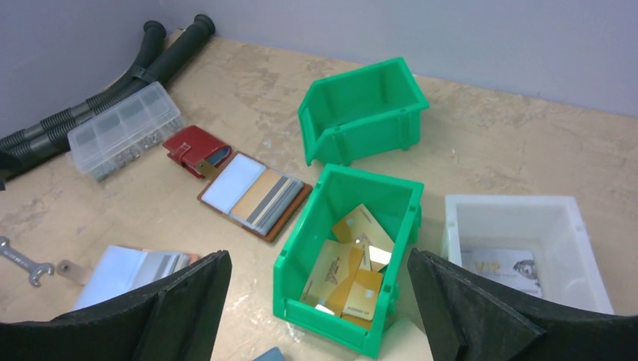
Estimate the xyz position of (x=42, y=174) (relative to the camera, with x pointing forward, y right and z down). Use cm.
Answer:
(64.8, -56.8, -2.0)

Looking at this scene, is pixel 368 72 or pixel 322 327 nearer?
pixel 322 327

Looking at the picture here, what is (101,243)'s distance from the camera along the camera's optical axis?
51.2cm

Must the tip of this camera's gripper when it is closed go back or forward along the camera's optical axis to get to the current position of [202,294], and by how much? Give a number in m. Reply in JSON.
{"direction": "back", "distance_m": 0.038}

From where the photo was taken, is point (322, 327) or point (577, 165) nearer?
point (322, 327)

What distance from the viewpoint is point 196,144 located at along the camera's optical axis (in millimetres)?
550

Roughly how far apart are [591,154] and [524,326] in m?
0.48

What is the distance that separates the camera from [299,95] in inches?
24.25

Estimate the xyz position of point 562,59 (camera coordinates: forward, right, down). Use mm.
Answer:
(436, 321, -169)

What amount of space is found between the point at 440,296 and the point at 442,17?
1.616 ft

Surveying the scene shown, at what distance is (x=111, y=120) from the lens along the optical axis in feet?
2.09

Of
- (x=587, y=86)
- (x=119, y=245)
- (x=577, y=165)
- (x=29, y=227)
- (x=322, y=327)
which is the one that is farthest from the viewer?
(x=29, y=227)

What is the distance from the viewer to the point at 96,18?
76.7 centimetres

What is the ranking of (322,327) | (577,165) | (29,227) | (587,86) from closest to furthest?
(322,327) < (577,165) < (587,86) < (29,227)

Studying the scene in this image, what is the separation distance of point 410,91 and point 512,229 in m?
0.23

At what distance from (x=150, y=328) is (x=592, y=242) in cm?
44.4

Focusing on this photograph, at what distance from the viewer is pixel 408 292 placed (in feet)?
1.22

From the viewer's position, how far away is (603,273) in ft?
1.12

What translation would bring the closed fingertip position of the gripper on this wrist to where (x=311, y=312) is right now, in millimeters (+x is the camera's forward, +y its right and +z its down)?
(188, -12, 105)

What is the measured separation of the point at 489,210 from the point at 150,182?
0.53 metres

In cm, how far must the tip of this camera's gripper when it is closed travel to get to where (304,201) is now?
32.7

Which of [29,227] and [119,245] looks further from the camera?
[29,227]

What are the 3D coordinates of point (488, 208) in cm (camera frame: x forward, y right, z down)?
(33.1, 16.6, 2.4)

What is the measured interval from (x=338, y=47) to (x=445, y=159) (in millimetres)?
328

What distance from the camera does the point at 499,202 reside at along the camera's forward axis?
325mm

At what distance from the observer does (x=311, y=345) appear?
36.2cm

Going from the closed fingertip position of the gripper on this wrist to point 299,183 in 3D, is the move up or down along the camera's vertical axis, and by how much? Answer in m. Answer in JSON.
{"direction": "up", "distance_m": 0.028}
